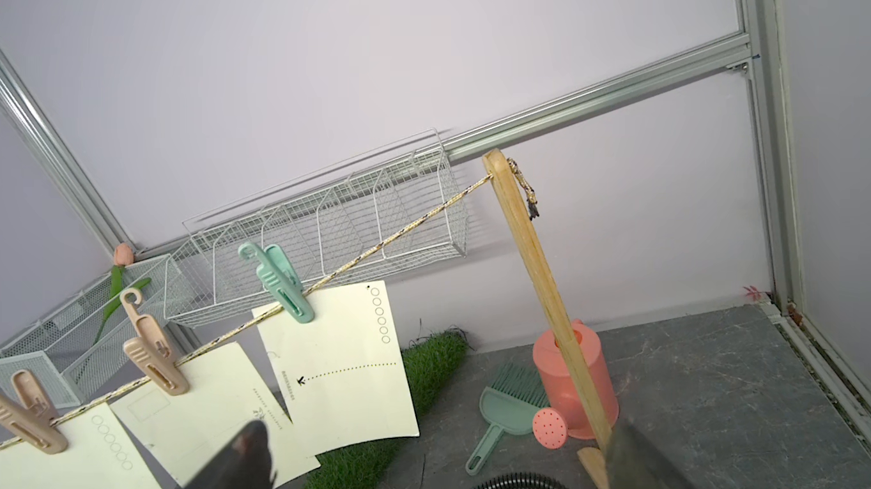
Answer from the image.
Does reaching the teal clothespin at (275, 271) mean moving the hand left or right?
Answer:
left
The tan clothespin at (28, 420): left or right of the hand?
Answer:
left
Estimate the distance from the camera to the tan clothespin at (28, 420).
Answer:
285 mm
How much more must the gripper move forward for its fingers to be level with the teal clothespin at (275, 271)?
Answer:
179 mm
